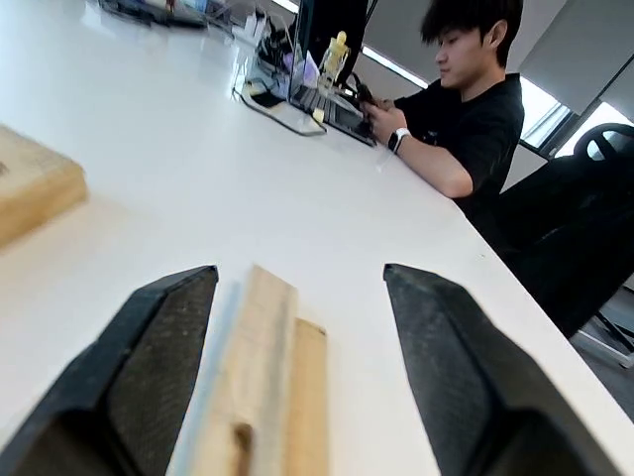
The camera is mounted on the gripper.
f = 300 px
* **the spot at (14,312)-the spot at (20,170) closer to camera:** The spot at (14,312)
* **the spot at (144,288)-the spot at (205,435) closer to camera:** The spot at (144,288)
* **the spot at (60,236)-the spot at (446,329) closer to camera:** The spot at (446,329)
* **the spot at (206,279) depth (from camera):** 9.4cm
